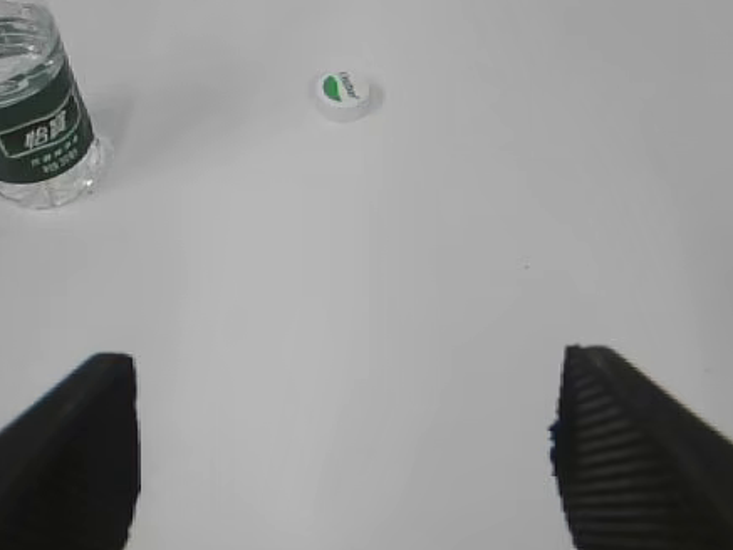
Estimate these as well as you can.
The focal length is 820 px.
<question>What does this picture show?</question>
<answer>It shows a mostly empty white surface with a clear, green-labelled bottle and a loose white cap, seen from between two black gripper fingers.</answer>
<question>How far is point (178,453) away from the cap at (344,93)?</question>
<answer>8.5 in.</answer>
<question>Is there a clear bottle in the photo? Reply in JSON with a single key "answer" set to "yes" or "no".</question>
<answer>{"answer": "yes"}</answer>
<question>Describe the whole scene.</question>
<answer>A plain white surface fills most of the view, with a clear plastic bottle with a dark green label partly in view at the upper left. A small white bottle cap with a green mark sits near the top, to the right of the bottle. Two black gripper fingers reach in from the bottom corners.</answer>
